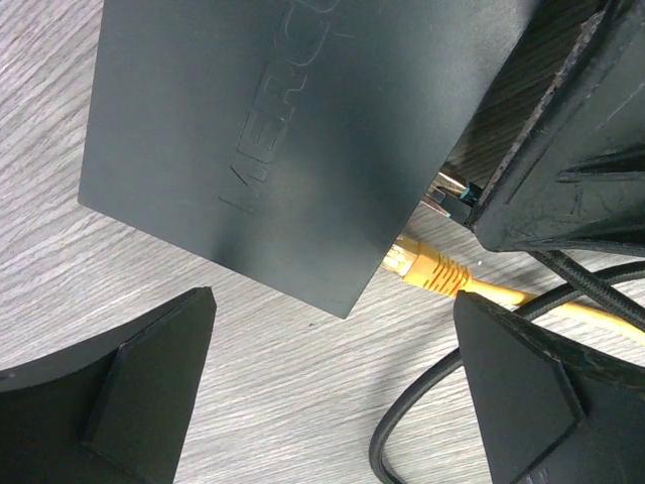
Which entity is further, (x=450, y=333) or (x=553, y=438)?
(x=450, y=333)

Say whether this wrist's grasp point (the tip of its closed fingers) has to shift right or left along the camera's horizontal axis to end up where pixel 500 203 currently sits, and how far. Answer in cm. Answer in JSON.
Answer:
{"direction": "right", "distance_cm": 4.6}

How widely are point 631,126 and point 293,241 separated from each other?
3.80 inches

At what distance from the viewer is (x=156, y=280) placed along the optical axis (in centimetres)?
19.4

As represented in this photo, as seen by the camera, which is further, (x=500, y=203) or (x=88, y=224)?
(x=88, y=224)

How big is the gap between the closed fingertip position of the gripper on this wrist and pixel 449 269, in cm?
4.5

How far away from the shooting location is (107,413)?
82 mm

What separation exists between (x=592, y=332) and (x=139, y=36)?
19.6cm

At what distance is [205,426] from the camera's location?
251 mm

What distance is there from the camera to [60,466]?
0.070m

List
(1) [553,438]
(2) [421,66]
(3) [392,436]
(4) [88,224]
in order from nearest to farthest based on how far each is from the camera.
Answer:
(1) [553,438] < (2) [421,66] < (4) [88,224] < (3) [392,436]

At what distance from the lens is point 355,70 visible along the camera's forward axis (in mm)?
114

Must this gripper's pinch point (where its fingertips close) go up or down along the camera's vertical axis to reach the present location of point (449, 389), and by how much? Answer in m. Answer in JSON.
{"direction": "down", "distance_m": 0.052}

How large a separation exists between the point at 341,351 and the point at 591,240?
12.1cm

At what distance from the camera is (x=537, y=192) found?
0.354 ft

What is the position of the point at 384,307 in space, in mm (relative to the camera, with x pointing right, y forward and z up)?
(27, 184, -28)

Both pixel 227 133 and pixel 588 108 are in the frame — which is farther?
pixel 227 133

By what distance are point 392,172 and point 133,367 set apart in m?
0.084

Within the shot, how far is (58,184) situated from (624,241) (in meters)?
0.194

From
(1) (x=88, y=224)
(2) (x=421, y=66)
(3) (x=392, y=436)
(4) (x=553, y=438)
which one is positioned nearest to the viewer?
(4) (x=553, y=438)

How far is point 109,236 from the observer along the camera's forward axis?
0.185 metres

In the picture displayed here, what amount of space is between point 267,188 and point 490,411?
90mm

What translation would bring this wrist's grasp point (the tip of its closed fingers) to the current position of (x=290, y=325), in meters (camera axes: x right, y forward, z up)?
(-0.017, 0.048, -0.019)

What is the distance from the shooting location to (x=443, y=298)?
0.178 m

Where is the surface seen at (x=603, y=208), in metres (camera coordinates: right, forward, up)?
(0.069, 0.104, 0.008)

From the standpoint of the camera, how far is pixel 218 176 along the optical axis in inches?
5.37

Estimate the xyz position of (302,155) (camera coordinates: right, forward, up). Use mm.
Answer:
(-6, 129, 25)
